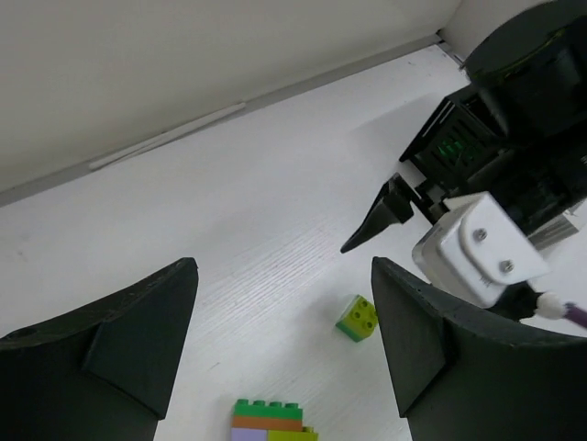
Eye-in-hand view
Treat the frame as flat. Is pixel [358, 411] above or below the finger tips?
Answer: below
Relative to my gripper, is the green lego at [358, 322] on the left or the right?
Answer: right
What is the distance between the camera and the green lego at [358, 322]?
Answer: 38.2 centimetres
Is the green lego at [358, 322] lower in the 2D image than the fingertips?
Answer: yes
